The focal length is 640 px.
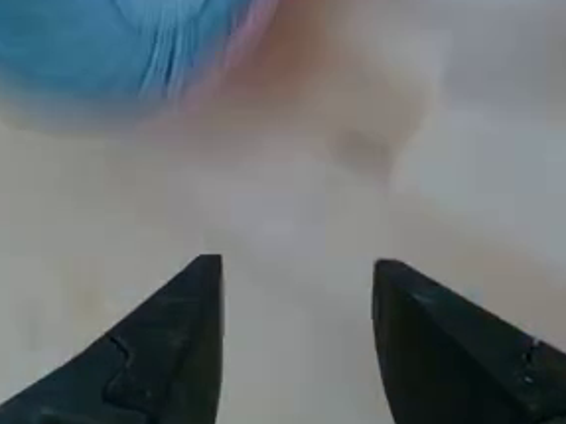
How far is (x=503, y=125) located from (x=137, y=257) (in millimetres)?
139

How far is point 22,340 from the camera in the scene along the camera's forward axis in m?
0.264

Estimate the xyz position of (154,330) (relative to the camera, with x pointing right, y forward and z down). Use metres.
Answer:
(-0.015, 0.077, 0.014)

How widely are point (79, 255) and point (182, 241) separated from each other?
4.6 cm

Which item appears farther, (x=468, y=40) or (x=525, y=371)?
(x=468, y=40)

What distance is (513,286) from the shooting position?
0.687 ft

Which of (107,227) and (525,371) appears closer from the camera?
(525,371)

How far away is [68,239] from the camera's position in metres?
0.253

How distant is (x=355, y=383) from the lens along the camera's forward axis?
0.744 ft

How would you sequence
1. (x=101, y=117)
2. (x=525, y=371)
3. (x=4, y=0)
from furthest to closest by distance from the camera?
(x=101, y=117), (x=4, y=0), (x=525, y=371)

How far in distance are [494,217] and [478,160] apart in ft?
0.062

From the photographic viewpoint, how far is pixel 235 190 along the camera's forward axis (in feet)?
0.760

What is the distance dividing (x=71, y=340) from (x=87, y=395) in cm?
21.0

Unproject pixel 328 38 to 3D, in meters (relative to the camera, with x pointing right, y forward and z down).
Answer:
(0.015, 0.217, -0.059)

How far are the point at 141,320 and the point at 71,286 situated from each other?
0.189 m

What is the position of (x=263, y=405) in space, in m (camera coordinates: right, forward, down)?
(-0.008, 0.237, 0.070)

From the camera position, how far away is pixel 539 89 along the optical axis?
20.1cm

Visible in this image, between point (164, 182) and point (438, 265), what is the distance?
102mm

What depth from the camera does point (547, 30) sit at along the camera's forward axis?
19.9 cm

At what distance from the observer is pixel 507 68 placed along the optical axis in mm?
203

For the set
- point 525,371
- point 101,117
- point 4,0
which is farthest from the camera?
point 101,117

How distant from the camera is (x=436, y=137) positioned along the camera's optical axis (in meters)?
0.211

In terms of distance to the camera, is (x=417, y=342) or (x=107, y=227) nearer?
(x=417, y=342)
